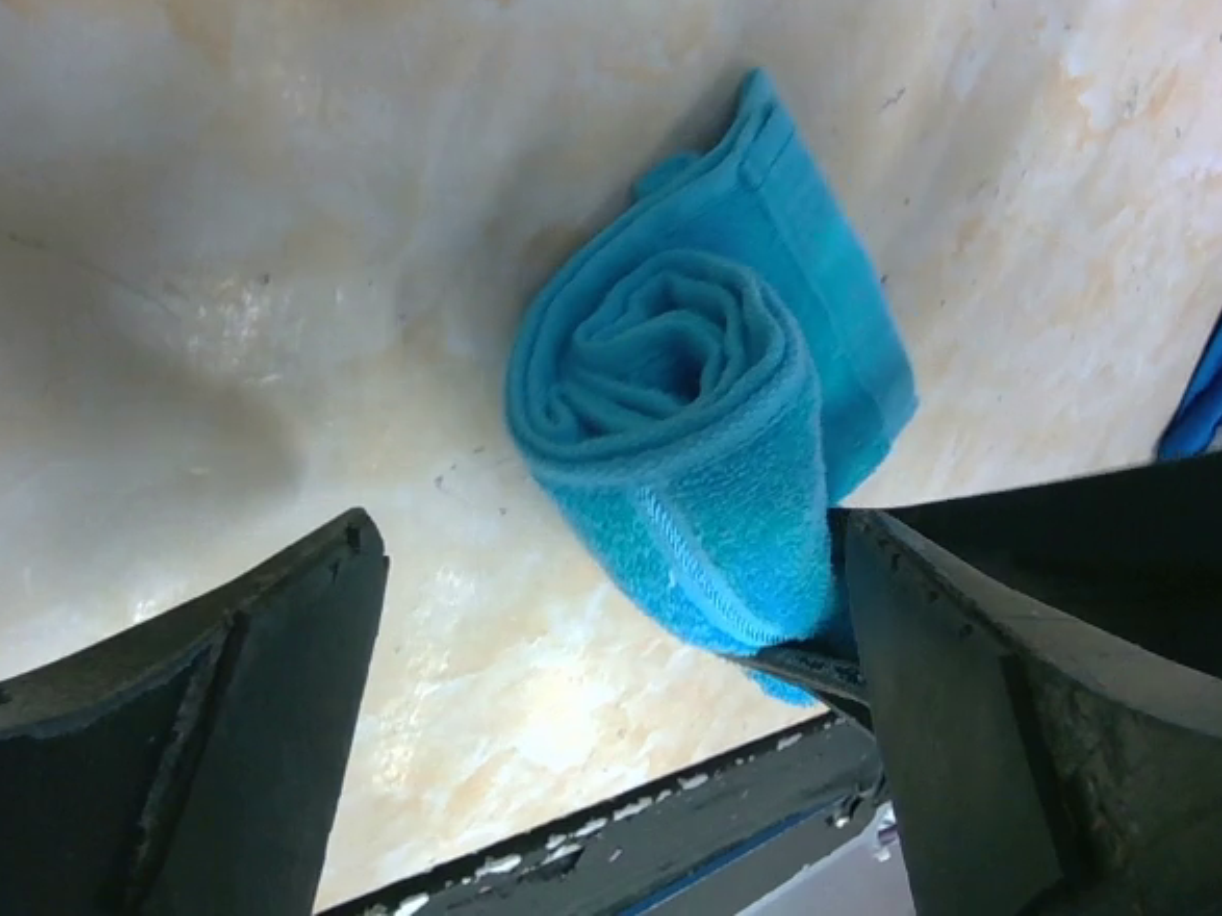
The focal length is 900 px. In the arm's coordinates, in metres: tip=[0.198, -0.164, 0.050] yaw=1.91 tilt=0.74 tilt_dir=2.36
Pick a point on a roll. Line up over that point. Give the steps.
Roll: at (696, 406)
Spot straight below the gripper: (558, 490)
Error right in the image ≈ 0.021 m
Error up in the image ≈ 0.015 m
Image right, in the arm's axes = (cos(yaw), sin(yaw)) = (cos(1.91), sin(1.91)) = (-0.333, 0.943)
Image up, in the arm's axes = (-sin(yaw), cos(yaw)) = (-0.943, -0.333)
Move = error right × image right + error up × image up = 0.021 × (-0.333, 0.943) + 0.015 × (-0.943, -0.333) = (-0.021, 0.015) m
Target = tip + move = (0.198, -0.164) + (-0.021, 0.015) = (0.177, -0.149) m
Distance to move = √((-0.021)² + 0.015²) = 0.026 m
Already lined up (within 0.02 m)? 0.026 ≥ 0.02, so no
